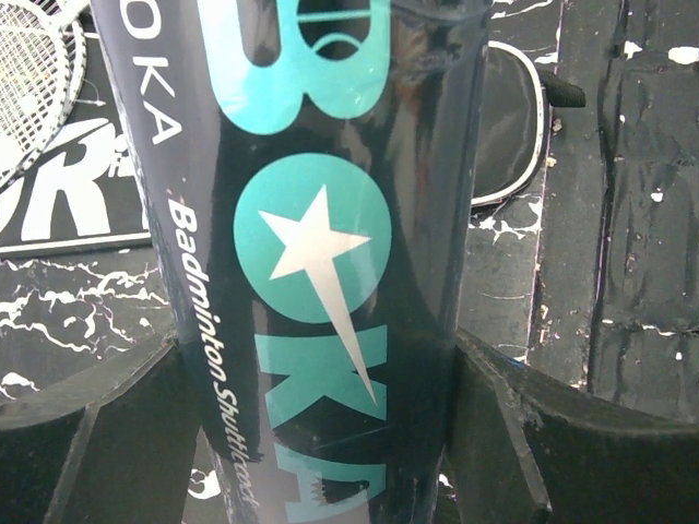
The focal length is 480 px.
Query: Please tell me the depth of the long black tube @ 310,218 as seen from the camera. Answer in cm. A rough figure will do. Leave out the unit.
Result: 7
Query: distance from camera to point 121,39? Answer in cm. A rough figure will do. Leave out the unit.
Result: 7
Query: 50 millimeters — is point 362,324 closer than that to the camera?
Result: no
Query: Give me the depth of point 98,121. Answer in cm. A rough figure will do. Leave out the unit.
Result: 37
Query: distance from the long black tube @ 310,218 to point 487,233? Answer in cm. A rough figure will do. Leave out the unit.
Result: 24
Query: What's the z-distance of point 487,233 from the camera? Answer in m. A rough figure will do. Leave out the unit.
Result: 0.29
